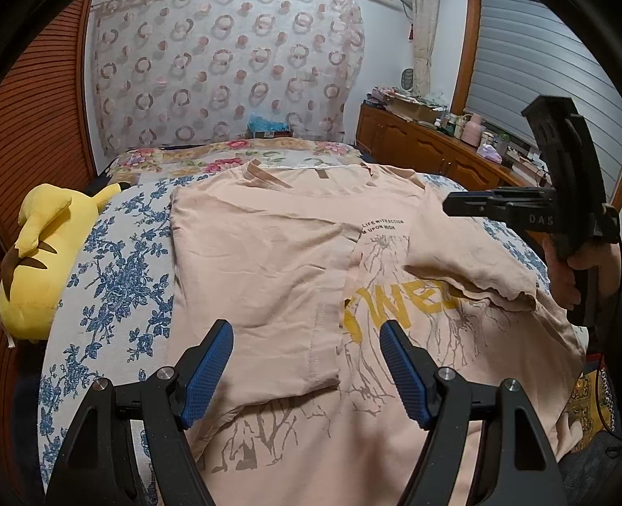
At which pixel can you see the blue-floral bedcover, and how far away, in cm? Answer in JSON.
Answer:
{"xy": [111, 273], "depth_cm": 17.6}

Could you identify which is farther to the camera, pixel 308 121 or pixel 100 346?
pixel 308 121

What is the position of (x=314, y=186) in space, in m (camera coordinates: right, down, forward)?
(0.005, -0.093, 0.337)

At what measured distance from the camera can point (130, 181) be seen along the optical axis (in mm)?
794

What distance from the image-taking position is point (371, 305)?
190 millimetres

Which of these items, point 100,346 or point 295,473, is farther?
point 100,346

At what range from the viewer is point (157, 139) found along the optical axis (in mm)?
1546

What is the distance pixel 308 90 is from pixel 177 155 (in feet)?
4.114

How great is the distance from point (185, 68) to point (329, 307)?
202.5cm

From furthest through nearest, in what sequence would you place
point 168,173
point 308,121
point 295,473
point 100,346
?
point 308,121
point 168,173
point 100,346
point 295,473

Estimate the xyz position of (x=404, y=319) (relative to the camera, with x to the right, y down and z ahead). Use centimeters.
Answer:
(7.5, 5.2, 18.3)

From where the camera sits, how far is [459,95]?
1.389 m

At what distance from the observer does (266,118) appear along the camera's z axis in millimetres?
1793

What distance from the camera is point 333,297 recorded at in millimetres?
193

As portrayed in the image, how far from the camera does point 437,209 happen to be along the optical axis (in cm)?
34.1

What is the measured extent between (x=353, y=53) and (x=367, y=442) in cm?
237.0

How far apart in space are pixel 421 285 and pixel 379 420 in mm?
131

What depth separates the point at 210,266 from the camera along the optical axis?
0.651ft
